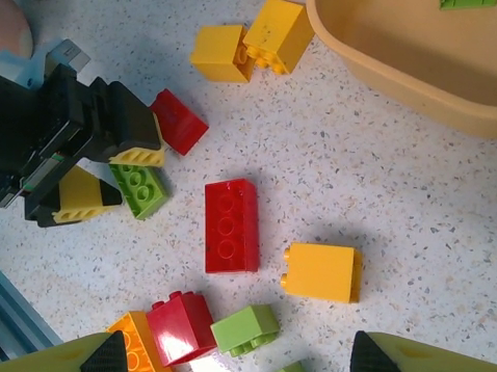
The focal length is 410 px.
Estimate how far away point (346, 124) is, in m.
0.282
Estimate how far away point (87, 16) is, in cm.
43.6
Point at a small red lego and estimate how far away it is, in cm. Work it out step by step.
Pixel: (181, 321)
Opposite edges: (153, 336), (211, 316)
Apparent span = √((211 − 153)² + (336 − 316)²) = 61 px
Physical span ≈ 4.2 cm
Distance = focal length × physical span / apparent span = 410 × 4.2 / 61 = 28.2 cm
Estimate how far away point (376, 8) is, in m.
0.285
